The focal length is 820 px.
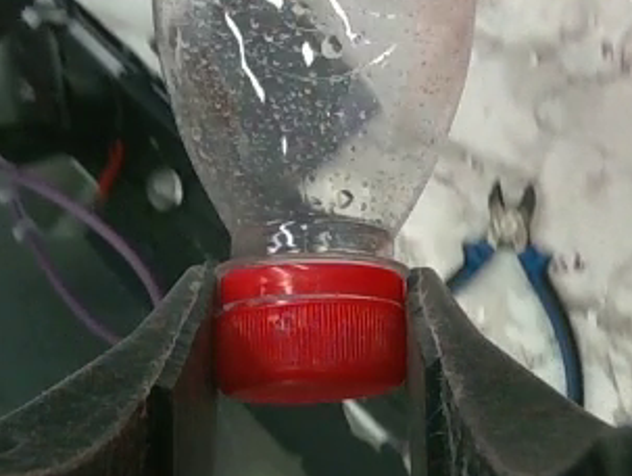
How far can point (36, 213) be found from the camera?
26.68 inches

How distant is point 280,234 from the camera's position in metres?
0.137

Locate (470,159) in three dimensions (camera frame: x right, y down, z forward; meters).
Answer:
(0.102, -0.052, 0.535)

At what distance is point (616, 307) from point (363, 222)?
1.327 ft

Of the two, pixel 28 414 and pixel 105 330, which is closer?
pixel 28 414

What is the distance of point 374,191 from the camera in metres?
0.139

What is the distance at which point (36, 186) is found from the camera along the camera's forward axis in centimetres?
66.6

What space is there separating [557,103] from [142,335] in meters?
0.449

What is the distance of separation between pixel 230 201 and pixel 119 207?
1.701ft

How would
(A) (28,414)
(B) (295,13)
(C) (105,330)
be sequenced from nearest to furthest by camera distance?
(A) (28,414) < (B) (295,13) < (C) (105,330)

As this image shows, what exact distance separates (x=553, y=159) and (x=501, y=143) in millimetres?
35

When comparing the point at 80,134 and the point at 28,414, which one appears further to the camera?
the point at 80,134

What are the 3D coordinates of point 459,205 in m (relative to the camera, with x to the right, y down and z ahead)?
(0.095, -0.022, 0.538)

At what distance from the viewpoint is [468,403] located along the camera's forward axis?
0.085 meters

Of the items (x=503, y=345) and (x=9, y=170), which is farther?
(x=9, y=170)

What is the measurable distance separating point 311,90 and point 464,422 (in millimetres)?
70

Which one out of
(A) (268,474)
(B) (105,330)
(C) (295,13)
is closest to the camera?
(C) (295,13)

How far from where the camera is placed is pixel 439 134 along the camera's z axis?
0.146 m

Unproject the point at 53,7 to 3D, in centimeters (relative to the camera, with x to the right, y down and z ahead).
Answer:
(-21.4, -18.8, 66.2)

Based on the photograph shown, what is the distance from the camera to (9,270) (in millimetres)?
690

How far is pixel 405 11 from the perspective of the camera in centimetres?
13.4

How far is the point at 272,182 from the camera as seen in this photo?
0.449 feet

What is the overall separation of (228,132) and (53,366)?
0.579 meters
